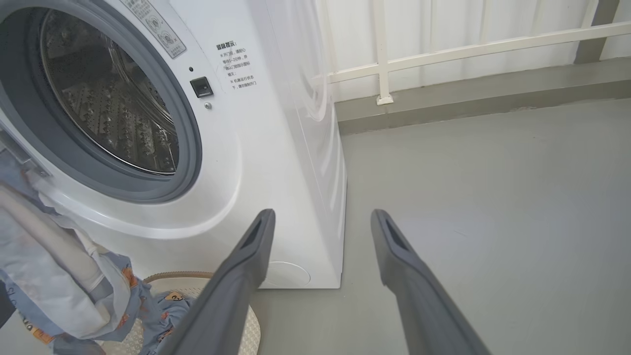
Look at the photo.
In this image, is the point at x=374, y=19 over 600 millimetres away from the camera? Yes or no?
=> yes
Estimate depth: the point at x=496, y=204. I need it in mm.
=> 602 millimetres
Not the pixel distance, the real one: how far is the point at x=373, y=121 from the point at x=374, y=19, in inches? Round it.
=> 15 inches
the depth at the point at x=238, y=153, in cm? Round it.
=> 32 centimetres
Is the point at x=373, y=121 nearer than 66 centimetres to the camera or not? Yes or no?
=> no
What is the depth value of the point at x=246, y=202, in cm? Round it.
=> 37 centimetres
